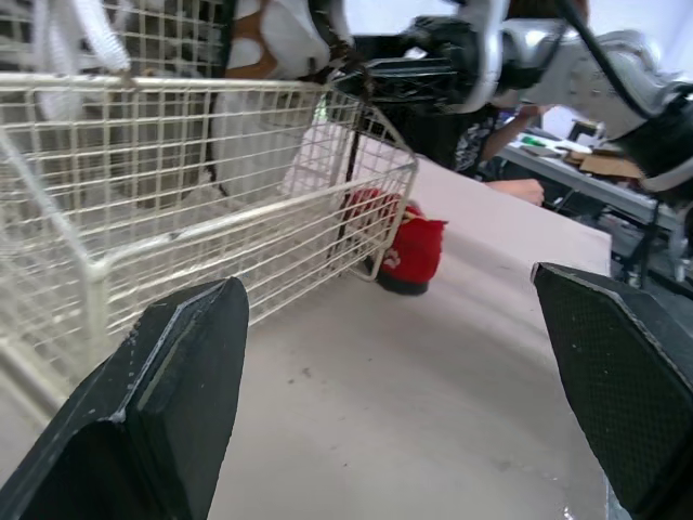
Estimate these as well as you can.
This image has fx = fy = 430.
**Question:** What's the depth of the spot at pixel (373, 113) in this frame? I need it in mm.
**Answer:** 290 millimeters

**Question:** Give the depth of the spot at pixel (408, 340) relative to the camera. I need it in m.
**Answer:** 0.299 meters

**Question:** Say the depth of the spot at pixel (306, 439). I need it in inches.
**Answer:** 8.2 inches

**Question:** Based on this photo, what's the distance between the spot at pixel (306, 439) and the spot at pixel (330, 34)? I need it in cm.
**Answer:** 21.8 centimeters

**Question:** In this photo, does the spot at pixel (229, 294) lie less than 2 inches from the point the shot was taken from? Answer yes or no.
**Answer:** No

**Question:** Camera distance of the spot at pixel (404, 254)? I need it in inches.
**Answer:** 14.0 inches

